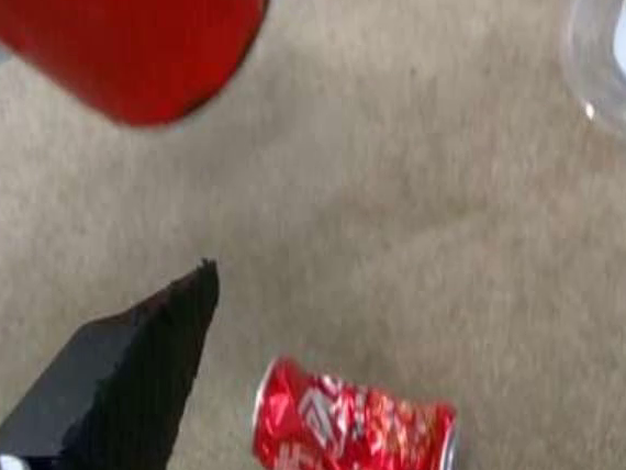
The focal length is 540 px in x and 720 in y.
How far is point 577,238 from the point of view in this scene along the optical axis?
40.8 centimetres

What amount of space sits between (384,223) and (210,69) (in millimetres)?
162

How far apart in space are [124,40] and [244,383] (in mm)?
187

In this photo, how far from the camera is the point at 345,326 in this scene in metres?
0.410

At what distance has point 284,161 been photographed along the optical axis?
49.9 centimetres

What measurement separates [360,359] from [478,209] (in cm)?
14.3

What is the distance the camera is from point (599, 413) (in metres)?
0.336

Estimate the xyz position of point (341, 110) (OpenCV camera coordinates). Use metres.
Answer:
(0.028, -0.089, 0.522)

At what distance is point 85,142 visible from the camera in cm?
55.0

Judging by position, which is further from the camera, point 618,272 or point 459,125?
point 459,125

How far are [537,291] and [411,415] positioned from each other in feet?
0.460

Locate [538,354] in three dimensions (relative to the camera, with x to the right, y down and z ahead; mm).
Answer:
(164, 65, 367)

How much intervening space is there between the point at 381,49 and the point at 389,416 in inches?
12.76

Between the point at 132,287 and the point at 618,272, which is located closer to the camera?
the point at 618,272

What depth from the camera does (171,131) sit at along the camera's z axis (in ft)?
1.773

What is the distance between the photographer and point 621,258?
391mm

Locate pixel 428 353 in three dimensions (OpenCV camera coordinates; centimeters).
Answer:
(8.6, 6.5, 38.5)

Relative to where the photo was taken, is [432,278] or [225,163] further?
[225,163]

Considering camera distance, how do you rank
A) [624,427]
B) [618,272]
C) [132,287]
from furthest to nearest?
[132,287]
[618,272]
[624,427]

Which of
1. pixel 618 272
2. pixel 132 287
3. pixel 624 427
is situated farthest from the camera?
pixel 132 287

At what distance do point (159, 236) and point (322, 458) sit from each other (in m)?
0.230

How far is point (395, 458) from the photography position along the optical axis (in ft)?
1.026

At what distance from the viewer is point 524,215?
1.407 ft
